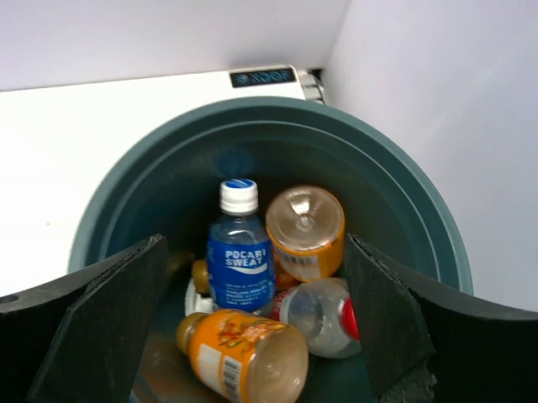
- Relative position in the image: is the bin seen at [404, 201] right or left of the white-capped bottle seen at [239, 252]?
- Right
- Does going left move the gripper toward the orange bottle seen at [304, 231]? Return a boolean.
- False
